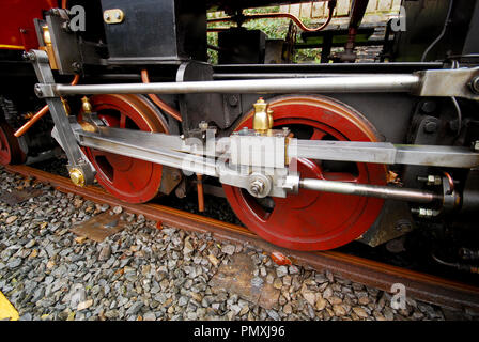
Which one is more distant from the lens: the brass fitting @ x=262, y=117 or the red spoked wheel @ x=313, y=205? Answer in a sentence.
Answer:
Depth comparison of the brass fitting @ x=262, y=117 and the red spoked wheel @ x=313, y=205: the farther is the red spoked wheel.
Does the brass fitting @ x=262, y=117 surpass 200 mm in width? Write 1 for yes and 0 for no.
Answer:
0
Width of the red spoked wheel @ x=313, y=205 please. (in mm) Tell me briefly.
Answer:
In reality, the red spoked wheel @ x=313, y=205 is 653 mm wide.
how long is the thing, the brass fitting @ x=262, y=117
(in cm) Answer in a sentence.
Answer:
At full length, the brass fitting @ x=262, y=117 measures close to 11.2 cm.
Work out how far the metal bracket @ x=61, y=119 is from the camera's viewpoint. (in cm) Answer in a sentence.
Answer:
The metal bracket @ x=61, y=119 lies at roughly 131.5 cm from the camera.
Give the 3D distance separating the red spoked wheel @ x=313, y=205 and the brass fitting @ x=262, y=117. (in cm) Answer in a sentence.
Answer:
Taking depth into account, the red spoked wheel @ x=313, y=205 and the brass fitting @ x=262, y=117 are 54.0 cm apart.
